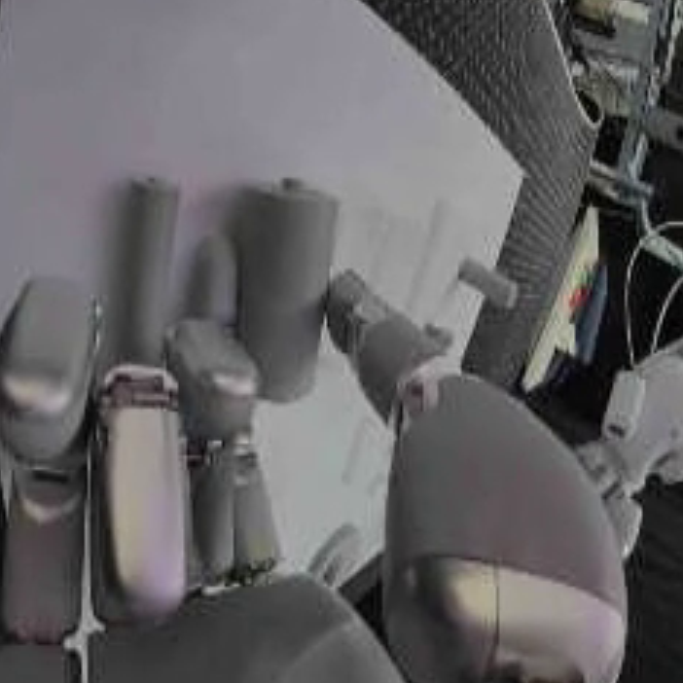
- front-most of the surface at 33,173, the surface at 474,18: surface at 33,173
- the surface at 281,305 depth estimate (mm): 133
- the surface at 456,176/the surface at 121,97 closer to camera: surface at 121,97
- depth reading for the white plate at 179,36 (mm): 92
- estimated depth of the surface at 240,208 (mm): 130
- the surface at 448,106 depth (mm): 205
